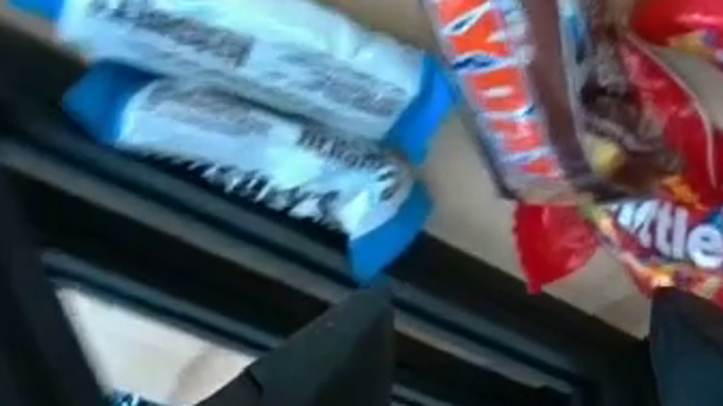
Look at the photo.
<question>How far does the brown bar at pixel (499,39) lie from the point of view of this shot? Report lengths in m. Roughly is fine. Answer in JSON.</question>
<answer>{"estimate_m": 0.12}</answer>
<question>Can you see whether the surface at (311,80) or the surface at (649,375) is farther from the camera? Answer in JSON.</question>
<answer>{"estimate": "surface at (649,375)"}</answer>
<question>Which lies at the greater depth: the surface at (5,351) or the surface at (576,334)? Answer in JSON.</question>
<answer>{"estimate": "surface at (576,334)"}</answer>
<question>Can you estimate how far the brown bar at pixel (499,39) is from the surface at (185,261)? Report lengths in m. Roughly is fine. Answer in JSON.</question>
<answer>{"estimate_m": 0.12}</answer>
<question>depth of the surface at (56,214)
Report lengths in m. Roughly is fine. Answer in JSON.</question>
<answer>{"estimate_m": 0.18}</answer>
